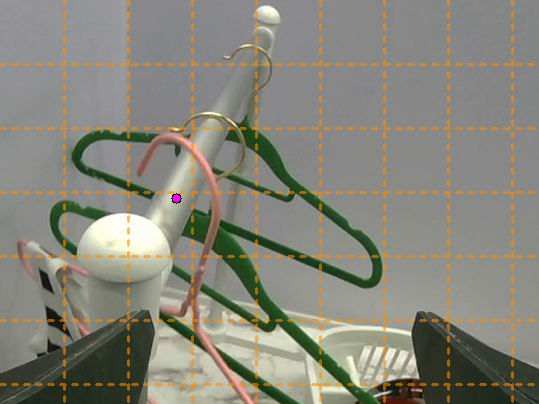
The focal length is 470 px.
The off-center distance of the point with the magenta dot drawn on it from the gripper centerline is 55 millimeters to the left.
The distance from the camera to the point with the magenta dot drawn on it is 227 millimeters.
